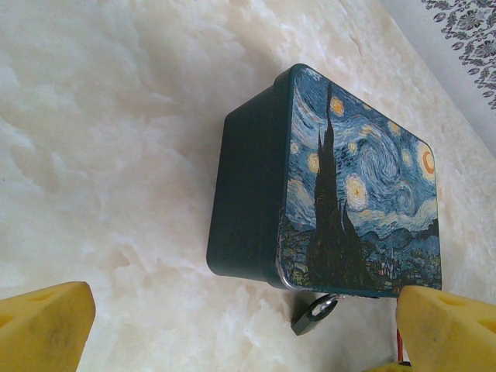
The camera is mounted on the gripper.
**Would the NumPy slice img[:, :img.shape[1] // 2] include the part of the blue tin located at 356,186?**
no

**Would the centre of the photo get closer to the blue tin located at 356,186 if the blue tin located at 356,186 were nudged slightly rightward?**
no

